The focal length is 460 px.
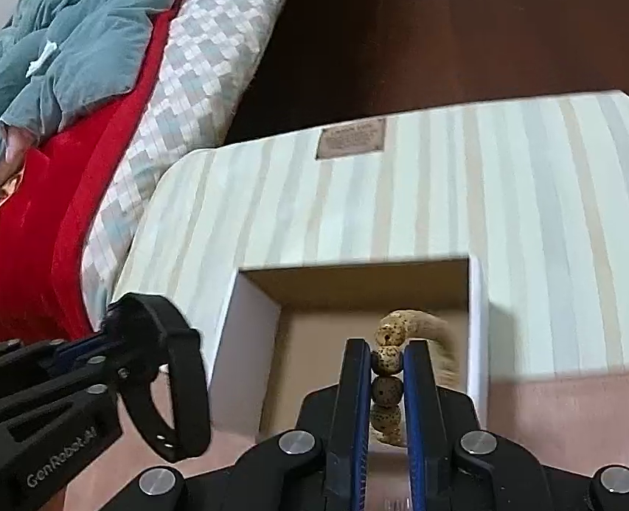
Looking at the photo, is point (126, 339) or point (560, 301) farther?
point (560, 301)

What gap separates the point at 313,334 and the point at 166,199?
0.294 meters

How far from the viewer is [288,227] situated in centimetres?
44.4

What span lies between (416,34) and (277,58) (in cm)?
51.4

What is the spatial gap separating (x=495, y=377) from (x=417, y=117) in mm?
277

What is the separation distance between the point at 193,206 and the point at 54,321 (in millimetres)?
280

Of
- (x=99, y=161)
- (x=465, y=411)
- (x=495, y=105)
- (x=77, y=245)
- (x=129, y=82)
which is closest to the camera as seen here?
(x=465, y=411)

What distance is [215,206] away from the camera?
510mm

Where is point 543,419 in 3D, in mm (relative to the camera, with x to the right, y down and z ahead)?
(150, 113, 263)

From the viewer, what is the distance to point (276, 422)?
348 millimetres

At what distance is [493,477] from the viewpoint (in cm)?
6.6

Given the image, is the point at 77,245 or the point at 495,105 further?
the point at 77,245

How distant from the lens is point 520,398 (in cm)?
27.7

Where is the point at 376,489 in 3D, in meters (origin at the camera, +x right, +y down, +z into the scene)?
(0.038, 0.166, 0.289)

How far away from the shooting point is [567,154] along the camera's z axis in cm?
34.6

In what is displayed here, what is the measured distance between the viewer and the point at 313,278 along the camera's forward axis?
342 millimetres

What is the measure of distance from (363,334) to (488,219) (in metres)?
0.139

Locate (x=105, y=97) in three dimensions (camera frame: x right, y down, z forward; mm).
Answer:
(-370, -262, 692)

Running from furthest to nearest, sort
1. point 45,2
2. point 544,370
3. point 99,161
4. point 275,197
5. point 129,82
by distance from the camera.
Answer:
1. point 45,2
2. point 129,82
3. point 99,161
4. point 275,197
5. point 544,370

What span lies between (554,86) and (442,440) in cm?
114.4

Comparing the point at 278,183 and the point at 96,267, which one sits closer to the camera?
the point at 278,183

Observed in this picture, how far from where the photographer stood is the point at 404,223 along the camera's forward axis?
0.389 metres

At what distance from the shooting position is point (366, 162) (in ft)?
1.453
